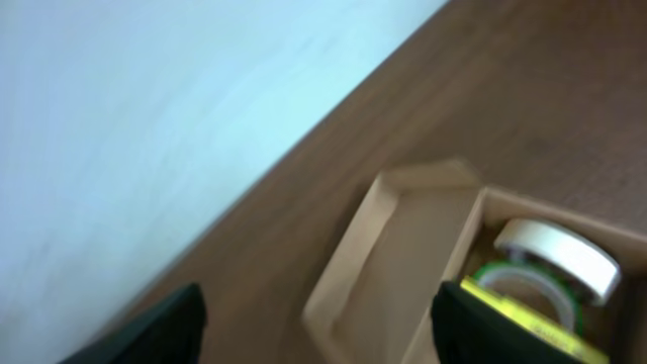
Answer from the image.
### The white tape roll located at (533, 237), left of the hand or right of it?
right

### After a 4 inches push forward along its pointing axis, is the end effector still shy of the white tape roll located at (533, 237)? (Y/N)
Y

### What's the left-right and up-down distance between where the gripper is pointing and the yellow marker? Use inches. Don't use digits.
right: six inches, then down: six inches

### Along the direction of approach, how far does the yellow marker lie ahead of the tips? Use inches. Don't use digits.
five inches

